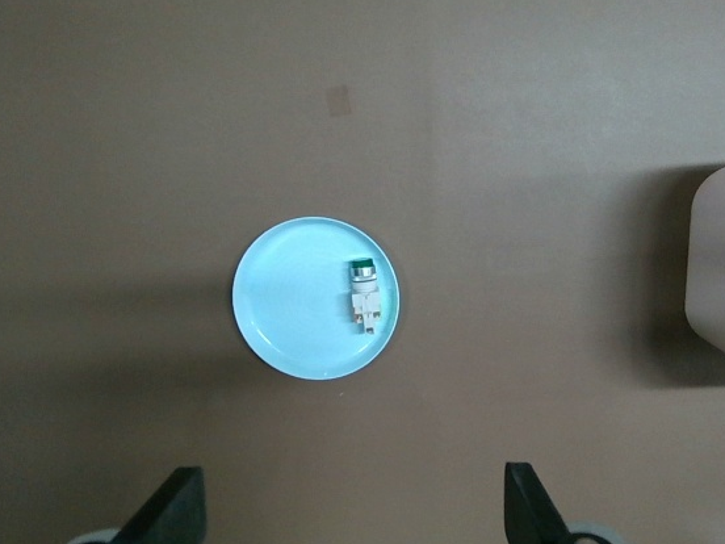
Tell me how far into the scene the point at [419, 297] sits, measured from the camera.
Options: 0.31 m | 0.16 m | 0.58 m

0.58 m

Tell me how far into the scene the point at [210, 372] sits, measured from the camera.
Options: 0.61 m | 0.34 m

0.61 m

Tell me how far into the scene the point at [5, 287] sits, measured from the camera.
Options: 0.60 m | 1.17 m | 0.31 m

0.60 m

Tell me how far into the scene the point at [445, 134] sits, measured from the camera.
Options: 0.15 m | 0.29 m | 1.05 m | 0.55 m

0.55 m

Tell me how far into the scene the point at [688, 181] sits, measured from the camera.
Options: 0.54 m | 0.34 m | 0.86 m

0.54 m

Tell me how far into the scene the point at [293, 28] sits, measured from the camera.
Options: 0.86 m | 1.38 m | 2.21 m | 0.54 m

0.54 m

How far would I have to move to get from the point at [445, 134] to the point at [419, 297] in a straight line?
Options: 0.18 m | 0.12 m | 0.28 m

0.18 m

Let me know the depth of the point at [289, 67].
Options: 0.14 m | 1.06 m | 0.28 m | 0.55 m

0.55 m

